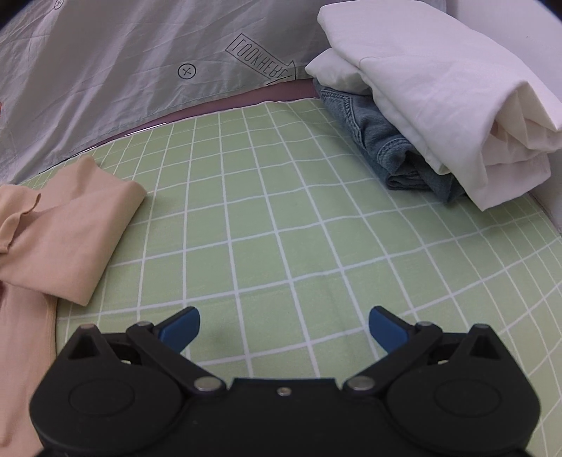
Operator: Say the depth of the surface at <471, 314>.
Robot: 15.3 cm
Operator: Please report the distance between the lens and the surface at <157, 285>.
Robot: 17.8 cm
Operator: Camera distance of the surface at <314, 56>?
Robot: 35.8 cm
